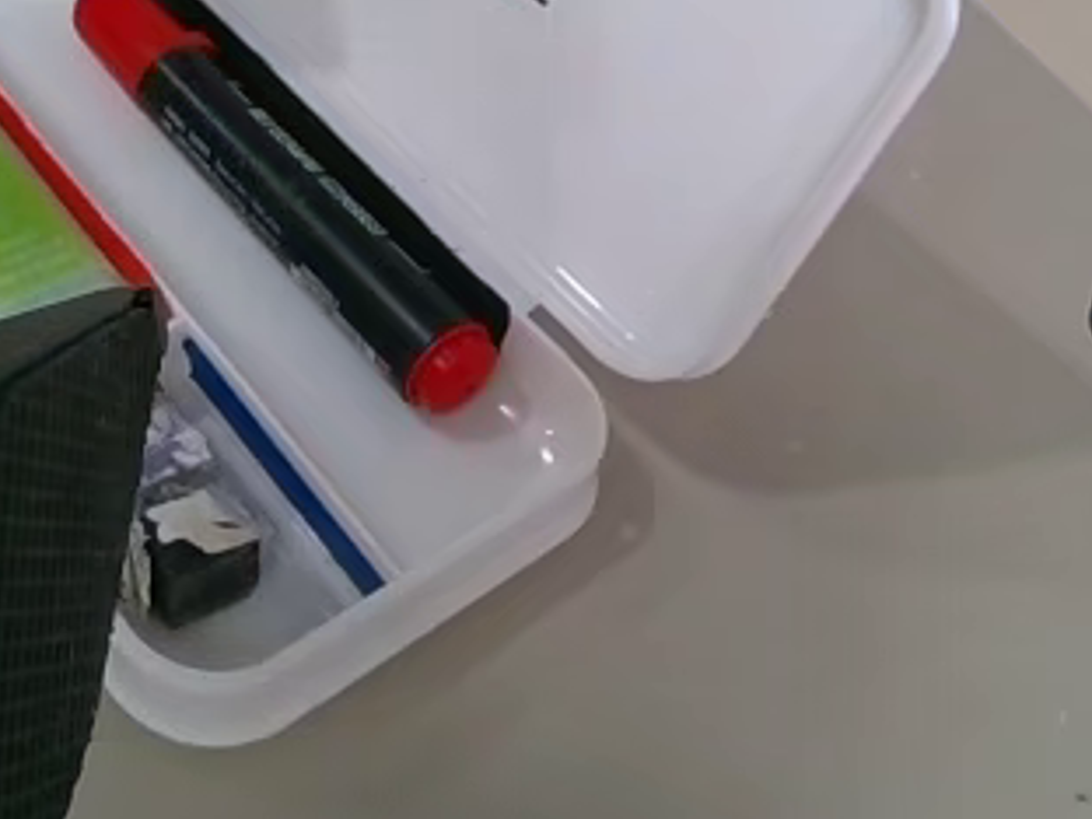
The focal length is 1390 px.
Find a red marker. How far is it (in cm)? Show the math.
Location: (421, 337)
Edge pixels: (248, 222), (314, 160)
Size in pixels = √((314 − 248)² + (222 − 160)²) = 91 px
Real size ≈ 1.7 cm
Depth = focal length × real size ÷ size in pixels = 1390 × 1.7 ÷ 91 = 26.0 cm
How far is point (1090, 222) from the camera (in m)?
0.296
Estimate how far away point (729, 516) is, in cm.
23.4
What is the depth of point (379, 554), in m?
0.220
